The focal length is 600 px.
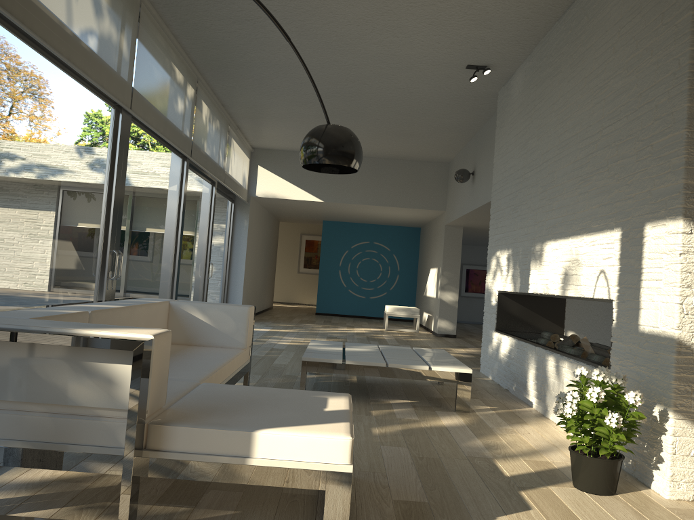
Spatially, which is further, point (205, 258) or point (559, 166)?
point (205, 258)

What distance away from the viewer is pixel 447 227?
34.5 feet

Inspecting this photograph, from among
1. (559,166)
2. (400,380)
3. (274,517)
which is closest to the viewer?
(274,517)

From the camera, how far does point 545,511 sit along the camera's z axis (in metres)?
2.46

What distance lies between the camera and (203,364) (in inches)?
127

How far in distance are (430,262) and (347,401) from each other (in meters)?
9.64

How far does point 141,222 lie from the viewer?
17.8 feet

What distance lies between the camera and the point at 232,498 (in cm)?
234

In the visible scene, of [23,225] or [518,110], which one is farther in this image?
[518,110]

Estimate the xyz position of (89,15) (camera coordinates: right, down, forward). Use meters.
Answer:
(-1.69, -1.55, 3.93)

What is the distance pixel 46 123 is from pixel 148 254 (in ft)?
7.21

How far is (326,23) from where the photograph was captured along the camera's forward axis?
514cm

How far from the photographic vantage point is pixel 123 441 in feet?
6.47

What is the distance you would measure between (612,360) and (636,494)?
2.64ft

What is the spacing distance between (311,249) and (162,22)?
1263cm

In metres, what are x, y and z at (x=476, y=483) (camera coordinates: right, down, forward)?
(0.59, 1.06, 2.74)

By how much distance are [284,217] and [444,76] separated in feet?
26.5

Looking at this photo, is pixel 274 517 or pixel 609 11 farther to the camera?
pixel 609 11

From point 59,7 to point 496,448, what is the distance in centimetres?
360

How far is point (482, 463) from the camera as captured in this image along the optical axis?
306 centimetres

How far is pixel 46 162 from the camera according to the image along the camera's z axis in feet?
12.0

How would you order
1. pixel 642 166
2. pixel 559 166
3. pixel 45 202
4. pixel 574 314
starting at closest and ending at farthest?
1. pixel 642 166
2. pixel 45 202
3. pixel 559 166
4. pixel 574 314

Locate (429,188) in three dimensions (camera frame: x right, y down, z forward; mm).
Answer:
(1444, -1118, 10538)
